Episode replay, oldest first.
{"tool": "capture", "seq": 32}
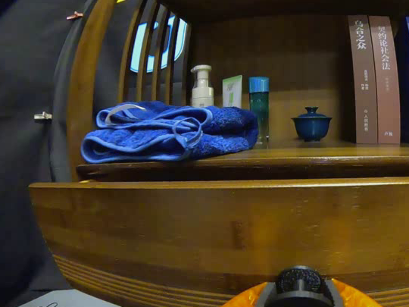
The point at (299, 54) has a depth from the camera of 0.496 m.
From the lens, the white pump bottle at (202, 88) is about 0.479 m away.
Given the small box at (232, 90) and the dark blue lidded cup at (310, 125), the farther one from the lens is the small box.
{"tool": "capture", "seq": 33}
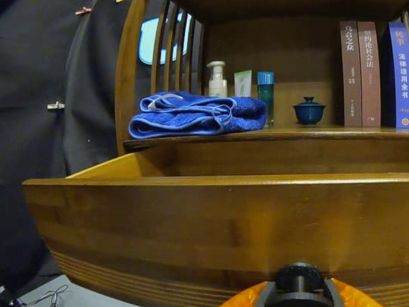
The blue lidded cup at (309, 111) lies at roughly 0.488 m from the camera.
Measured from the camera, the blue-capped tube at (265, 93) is 0.531 m away.
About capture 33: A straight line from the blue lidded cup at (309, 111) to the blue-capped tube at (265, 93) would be 0.109 m long.
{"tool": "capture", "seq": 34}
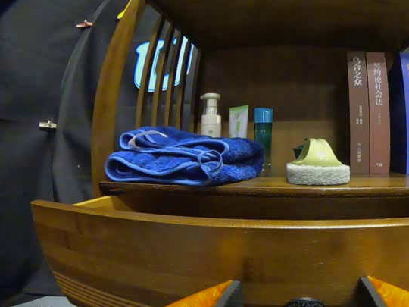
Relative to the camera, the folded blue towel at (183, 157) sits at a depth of 0.281 m.
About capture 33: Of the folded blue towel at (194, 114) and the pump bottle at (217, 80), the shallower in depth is the folded blue towel.
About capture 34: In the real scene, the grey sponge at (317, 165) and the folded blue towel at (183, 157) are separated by 0.148 m, point to point.
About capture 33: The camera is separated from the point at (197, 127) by 0.333 m.
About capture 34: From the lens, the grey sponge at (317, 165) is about 0.243 m away.
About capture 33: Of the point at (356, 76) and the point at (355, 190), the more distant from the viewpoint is the point at (356, 76).
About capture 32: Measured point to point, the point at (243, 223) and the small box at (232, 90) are 0.378 m apart.
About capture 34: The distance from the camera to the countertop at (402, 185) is 0.204 m.
